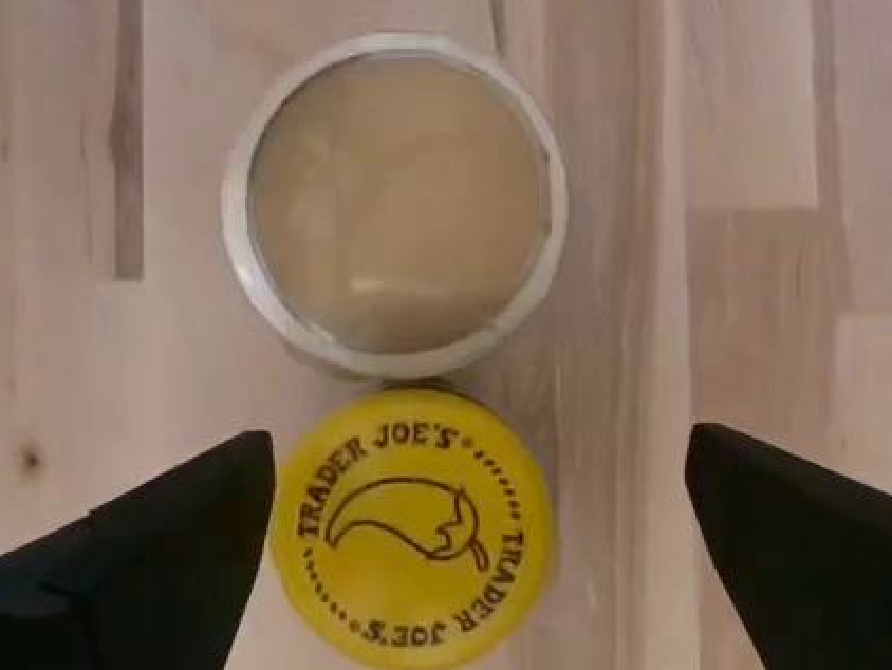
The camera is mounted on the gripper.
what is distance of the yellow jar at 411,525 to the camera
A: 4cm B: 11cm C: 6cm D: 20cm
B
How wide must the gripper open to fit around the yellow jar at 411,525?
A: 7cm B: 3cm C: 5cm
C
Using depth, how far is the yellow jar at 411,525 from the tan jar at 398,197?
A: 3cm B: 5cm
B
